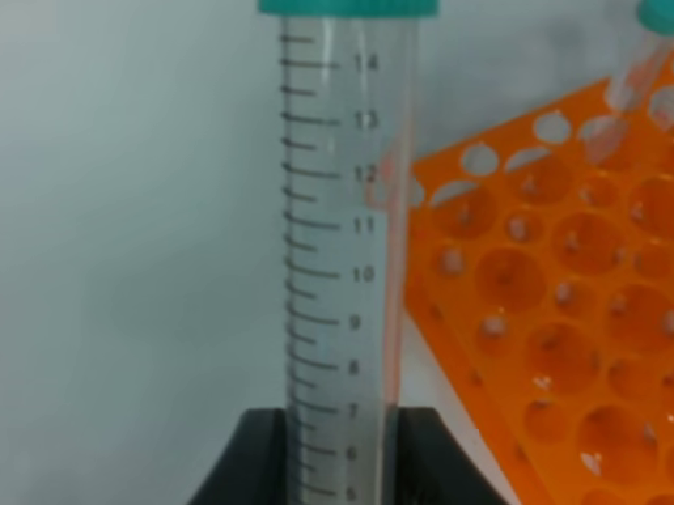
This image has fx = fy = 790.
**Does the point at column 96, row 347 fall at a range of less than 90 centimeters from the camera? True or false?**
True.

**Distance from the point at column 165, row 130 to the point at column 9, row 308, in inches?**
4.7 inches.

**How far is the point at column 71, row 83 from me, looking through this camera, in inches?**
17.0 inches.

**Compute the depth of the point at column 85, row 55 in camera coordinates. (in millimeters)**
440 millimeters.

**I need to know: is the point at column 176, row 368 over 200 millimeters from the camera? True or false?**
True.

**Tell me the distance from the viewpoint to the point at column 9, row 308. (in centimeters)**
37.7 centimeters.

